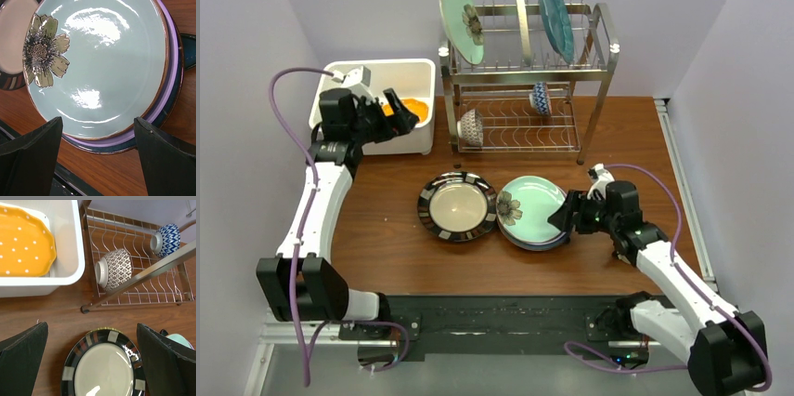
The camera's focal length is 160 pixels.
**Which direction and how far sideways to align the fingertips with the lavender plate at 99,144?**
right 0.1 in

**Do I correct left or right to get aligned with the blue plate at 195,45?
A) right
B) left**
A) right

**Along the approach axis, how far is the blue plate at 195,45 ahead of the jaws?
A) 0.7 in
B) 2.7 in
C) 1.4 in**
B) 2.7 in

